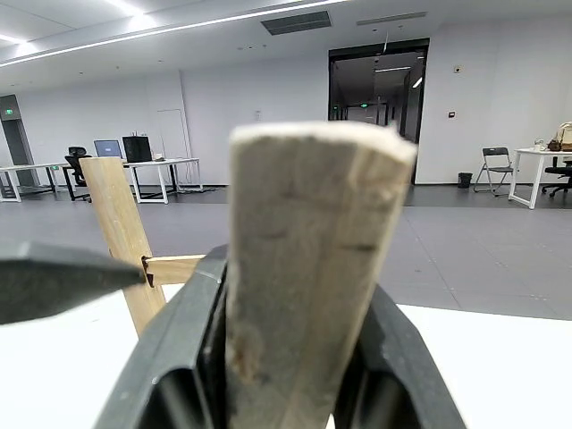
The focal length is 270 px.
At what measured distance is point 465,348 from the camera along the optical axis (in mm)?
286

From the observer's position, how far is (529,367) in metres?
0.26

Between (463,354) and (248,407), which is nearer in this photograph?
(248,407)

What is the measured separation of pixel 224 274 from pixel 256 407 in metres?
0.03

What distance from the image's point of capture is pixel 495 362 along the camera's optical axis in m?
0.27

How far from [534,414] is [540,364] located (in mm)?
68

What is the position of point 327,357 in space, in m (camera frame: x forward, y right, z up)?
(0.060, 0.010, -0.028)

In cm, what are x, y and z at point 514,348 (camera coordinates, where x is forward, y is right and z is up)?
(28.3, 24.1, -12.3)

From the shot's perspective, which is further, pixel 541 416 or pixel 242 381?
pixel 541 416

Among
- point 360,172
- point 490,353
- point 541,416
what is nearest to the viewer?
point 360,172

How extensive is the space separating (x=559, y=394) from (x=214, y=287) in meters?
0.33

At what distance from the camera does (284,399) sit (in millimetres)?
64

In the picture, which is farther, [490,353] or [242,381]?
[490,353]

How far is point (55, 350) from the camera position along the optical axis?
306 mm

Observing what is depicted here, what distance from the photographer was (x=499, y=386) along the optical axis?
24.2 cm

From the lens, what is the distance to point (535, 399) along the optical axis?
22.8 centimetres

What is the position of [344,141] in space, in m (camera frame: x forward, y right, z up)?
(0.049, 0.011, 0.016)

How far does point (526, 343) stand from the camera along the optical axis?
11.31 inches

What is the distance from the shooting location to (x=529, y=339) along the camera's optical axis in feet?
0.96

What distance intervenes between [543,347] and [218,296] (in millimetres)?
373

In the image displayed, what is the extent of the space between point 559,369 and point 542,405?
0.190 feet

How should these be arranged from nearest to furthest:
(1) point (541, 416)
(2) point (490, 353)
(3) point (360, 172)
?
(3) point (360, 172), (1) point (541, 416), (2) point (490, 353)
